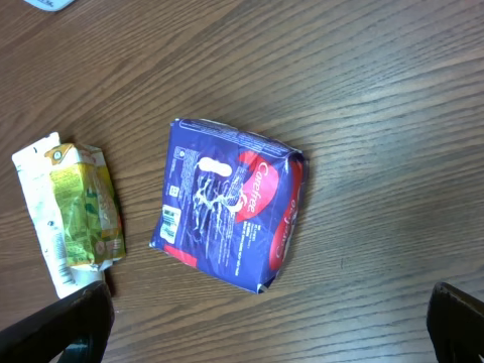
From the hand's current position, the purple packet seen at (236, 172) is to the left.
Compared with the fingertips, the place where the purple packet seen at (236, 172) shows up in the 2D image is higher.
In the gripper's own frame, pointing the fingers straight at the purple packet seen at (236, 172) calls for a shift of 0.027 m left and 0.033 m down.
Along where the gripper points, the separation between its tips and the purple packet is 0.172 m.
